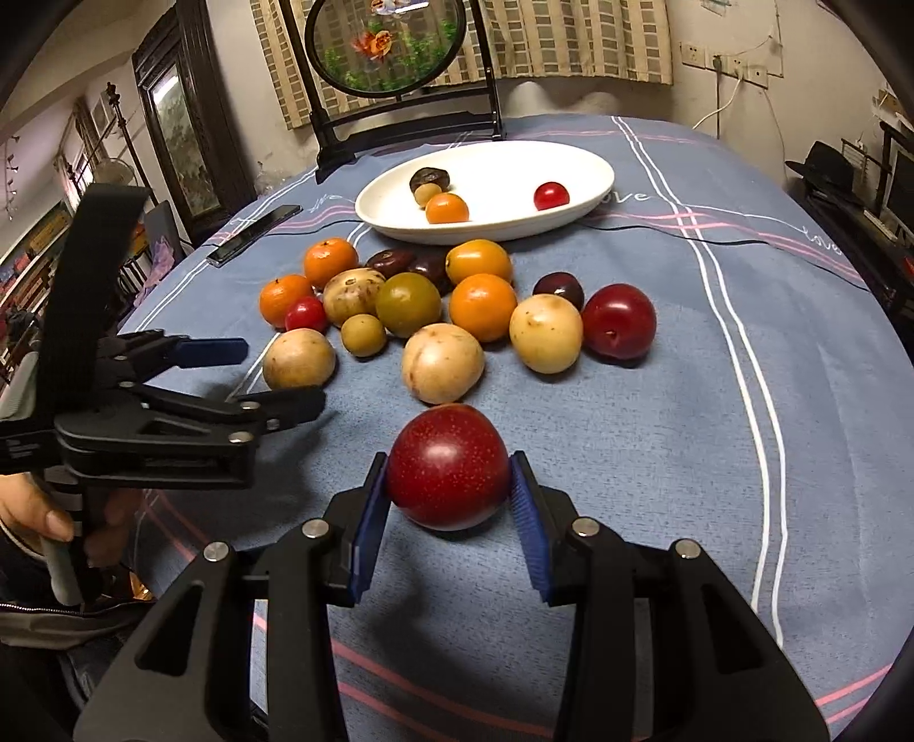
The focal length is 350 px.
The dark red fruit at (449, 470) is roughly 38mm across.
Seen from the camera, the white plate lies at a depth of 355mm.
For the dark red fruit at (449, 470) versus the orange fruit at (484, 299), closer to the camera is the dark red fruit.
